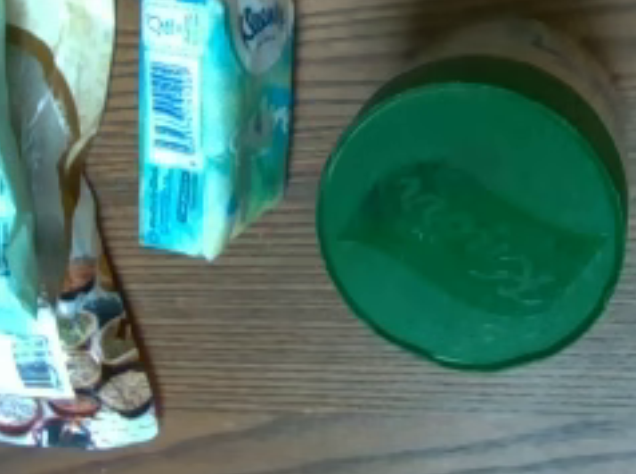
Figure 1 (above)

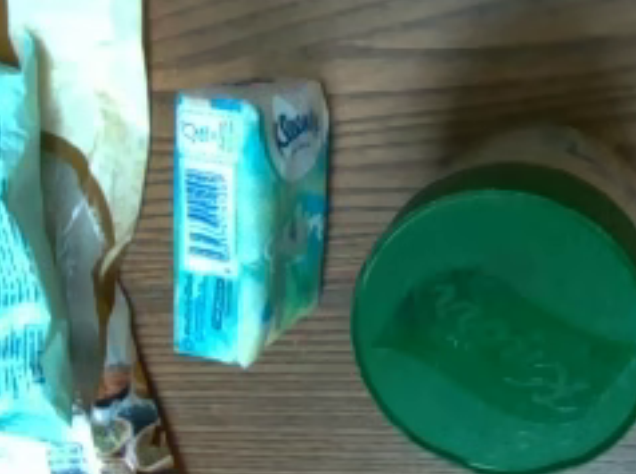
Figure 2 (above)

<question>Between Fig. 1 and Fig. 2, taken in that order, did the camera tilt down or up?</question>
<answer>Up.</answer>
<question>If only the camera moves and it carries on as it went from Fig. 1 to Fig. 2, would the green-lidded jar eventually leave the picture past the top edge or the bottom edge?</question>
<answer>The bottom edge.</answer>
